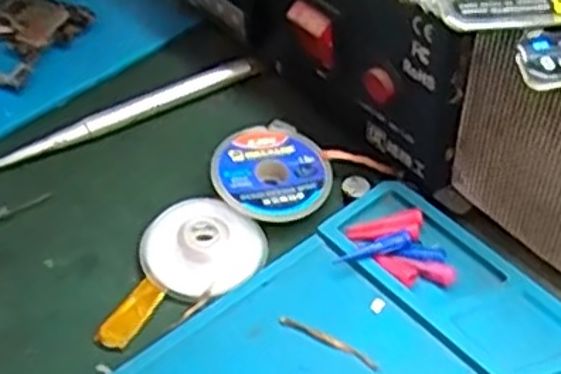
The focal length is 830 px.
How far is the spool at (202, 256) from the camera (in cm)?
30.5
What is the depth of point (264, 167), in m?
0.32
